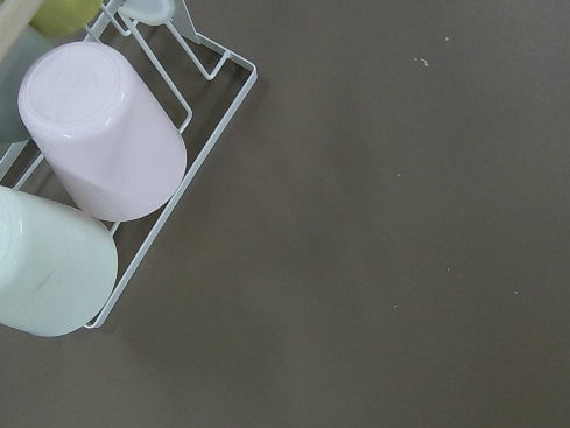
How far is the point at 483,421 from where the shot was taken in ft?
1.229

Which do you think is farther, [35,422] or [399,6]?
[399,6]

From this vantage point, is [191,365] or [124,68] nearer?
[124,68]

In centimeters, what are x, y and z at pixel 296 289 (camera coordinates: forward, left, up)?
(39.2, -0.8, -5.5)

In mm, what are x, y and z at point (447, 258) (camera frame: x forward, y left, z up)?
(394, -116, -32)

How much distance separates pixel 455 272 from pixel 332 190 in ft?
0.343

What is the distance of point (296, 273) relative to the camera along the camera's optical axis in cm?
39.4

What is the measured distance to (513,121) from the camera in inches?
16.21

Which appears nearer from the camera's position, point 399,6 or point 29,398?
point 29,398

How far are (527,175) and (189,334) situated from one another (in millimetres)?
271

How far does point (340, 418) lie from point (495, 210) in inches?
7.25

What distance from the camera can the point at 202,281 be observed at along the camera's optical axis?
1.293ft

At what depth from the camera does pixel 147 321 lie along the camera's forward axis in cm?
39.0

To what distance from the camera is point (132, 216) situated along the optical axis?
1.018 ft

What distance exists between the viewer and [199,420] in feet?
1.237

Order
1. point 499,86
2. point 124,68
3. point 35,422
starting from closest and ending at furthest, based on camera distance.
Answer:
point 124,68 < point 35,422 < point 499,86

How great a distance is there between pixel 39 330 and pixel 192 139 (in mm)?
183

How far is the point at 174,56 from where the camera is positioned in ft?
1.397

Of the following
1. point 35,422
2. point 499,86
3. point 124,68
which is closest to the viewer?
point 124,68

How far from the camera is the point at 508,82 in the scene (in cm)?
41.7

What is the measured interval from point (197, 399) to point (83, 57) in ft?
0.795

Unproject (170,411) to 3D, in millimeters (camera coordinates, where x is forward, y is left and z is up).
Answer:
(379, 80, -138)

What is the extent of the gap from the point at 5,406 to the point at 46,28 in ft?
0.863
